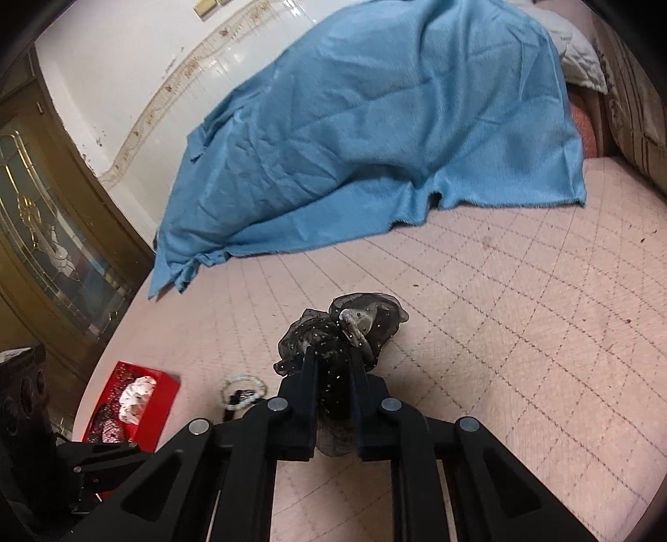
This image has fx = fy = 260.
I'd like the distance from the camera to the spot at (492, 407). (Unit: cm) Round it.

Approximately 13 cm.

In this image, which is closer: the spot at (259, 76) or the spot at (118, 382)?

The spot at (118, 382).

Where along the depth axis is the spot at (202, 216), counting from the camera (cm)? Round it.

Approximately 47 cm.

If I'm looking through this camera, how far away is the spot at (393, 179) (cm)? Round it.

Approximately 34 cm.

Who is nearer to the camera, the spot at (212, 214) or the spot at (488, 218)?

The spot at (488, 218).

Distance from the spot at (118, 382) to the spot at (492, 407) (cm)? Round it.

Approximately 53 cm.

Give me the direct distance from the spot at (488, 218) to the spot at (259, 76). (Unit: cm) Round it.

Approximately 67 cm.

